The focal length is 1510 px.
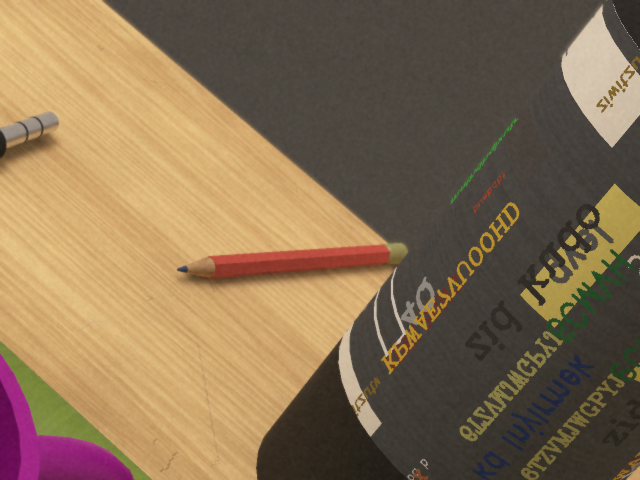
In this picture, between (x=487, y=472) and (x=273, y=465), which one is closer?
(x=487, y=472)

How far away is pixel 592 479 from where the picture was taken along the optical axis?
348 millimetres

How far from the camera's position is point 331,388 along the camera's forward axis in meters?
0.370

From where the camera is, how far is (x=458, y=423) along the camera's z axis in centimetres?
34.1

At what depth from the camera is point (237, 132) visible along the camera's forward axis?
0.523m

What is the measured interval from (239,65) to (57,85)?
7.397ft

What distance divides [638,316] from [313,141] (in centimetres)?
234.3

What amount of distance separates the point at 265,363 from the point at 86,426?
108 millimetres

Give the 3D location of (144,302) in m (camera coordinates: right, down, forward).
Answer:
(-0.048, 0.017, 0.417)

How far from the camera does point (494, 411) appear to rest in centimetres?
33.7

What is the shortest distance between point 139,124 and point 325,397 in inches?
6.02

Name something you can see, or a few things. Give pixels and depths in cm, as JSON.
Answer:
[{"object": "pencil", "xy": [295, 260], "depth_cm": 46.7}]

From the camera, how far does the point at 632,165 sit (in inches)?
12.20

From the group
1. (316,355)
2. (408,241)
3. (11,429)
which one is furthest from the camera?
(408,241)

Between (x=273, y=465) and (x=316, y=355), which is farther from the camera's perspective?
(x=316, y=355)

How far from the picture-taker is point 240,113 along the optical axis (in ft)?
8.458

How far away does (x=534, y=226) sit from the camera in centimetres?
32.5

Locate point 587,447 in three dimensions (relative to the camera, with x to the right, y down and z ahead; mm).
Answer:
(60, 47, 339)
